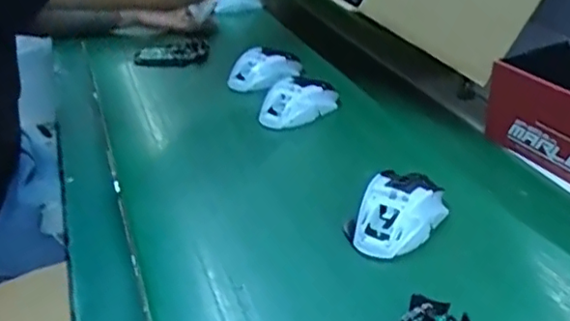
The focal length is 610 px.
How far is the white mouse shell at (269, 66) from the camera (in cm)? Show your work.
Opposite edges: (227, 79), (302, 64)
Actual size ≈ 10.1 cm
Apparent size = √((302 - 227)² + (79 - 64)²) = 76 px
Depth = focal length · actual size / apparent size = 610 · 10.1 / 76 = 81.1 cm
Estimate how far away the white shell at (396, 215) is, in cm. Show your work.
Opposite edges: (425, 175), (364, 255)
Actual size ≈ 8.8 cm
Apparent size = √((425 - 364)² + (255 - 175)²) = 101 px
Depth = focal length · actual size / apparent size = 610 · 8.8 / 101 = 53.1 cm
